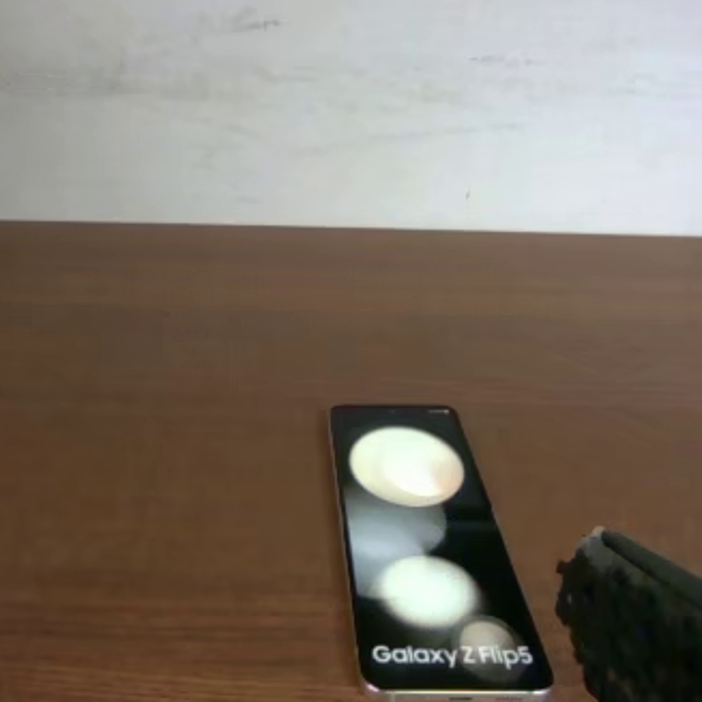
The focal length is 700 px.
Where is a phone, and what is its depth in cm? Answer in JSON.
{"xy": [445, 636], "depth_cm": 26.4}
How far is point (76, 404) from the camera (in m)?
0.40
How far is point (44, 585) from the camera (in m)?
0.29
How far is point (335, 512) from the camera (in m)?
0.33
